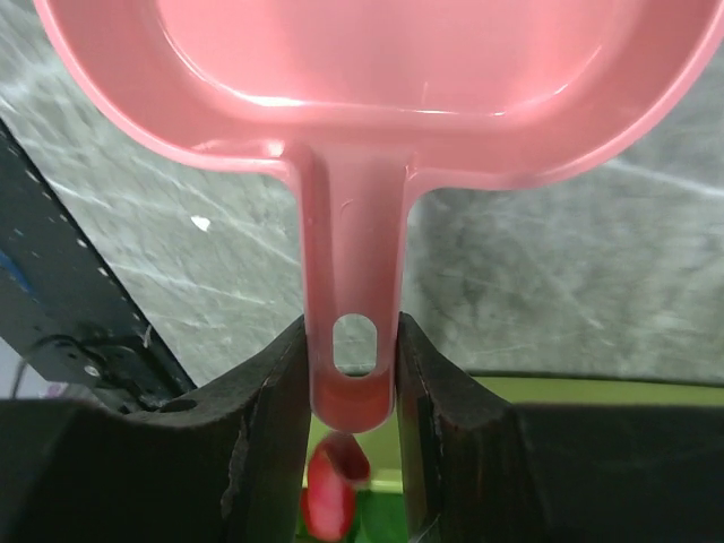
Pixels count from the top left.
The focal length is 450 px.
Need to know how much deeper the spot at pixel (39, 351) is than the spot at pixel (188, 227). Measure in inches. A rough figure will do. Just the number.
4
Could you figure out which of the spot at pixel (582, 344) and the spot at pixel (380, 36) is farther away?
spot at pixel (582, 344)
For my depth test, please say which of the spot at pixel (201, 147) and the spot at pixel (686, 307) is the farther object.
spot at pixel (686, 307)
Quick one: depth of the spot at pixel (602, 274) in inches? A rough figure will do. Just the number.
8
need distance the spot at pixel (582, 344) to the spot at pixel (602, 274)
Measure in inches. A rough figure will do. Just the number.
2
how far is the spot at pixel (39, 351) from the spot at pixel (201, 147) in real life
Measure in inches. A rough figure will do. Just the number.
12
